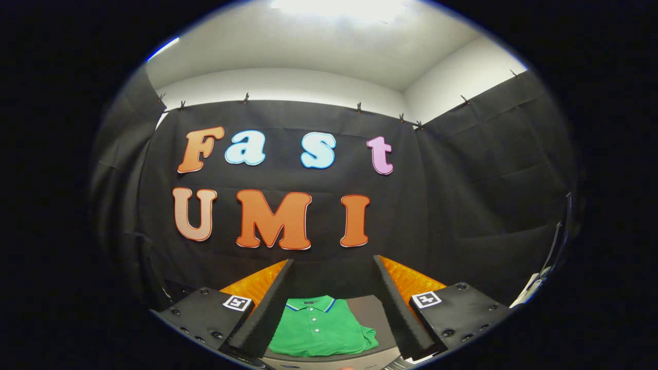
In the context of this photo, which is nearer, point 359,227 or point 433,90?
point 359,227

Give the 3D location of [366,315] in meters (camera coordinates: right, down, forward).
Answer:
(0.107, 0.459, 0.394)

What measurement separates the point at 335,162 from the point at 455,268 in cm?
120.4

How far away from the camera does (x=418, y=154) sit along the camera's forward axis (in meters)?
1.340

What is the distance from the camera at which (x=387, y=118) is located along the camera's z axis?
4.509 ft

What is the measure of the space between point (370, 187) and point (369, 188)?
0.013m

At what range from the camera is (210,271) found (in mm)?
649

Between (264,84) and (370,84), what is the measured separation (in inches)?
59.90

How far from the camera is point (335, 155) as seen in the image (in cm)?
106.6

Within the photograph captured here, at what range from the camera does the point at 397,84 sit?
2.008 m

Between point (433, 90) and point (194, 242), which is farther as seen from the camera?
point (433, 90)

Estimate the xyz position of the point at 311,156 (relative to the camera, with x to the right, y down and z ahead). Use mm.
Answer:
(-136, -246, 1012)

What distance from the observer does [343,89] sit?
1.746 meters

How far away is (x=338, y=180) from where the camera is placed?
100.8 cm

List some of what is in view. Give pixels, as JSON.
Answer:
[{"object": "green polo shirt", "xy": [323, 328]}]

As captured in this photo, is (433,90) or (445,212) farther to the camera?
(433,90)

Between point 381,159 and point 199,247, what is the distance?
136.8 cm

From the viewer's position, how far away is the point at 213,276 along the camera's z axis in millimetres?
643
